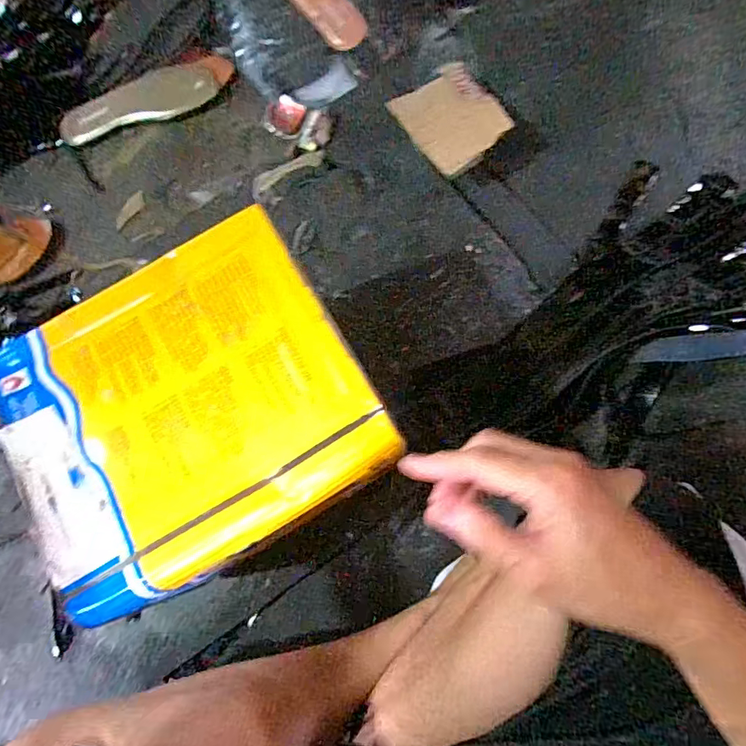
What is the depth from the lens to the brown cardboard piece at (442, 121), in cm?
64.2
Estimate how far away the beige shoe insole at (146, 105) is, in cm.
80.4
